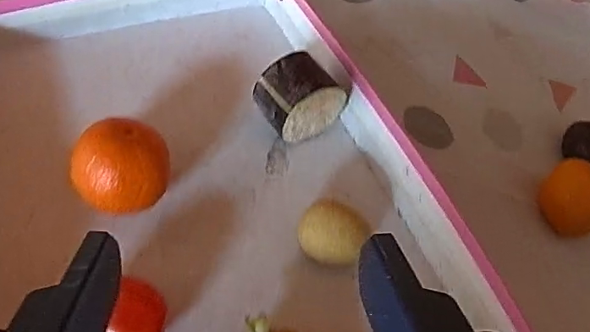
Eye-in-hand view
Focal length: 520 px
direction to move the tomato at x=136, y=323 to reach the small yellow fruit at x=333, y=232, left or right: right
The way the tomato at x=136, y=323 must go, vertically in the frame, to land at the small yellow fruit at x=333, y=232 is up.
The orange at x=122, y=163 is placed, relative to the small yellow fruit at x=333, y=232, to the left in this shot.
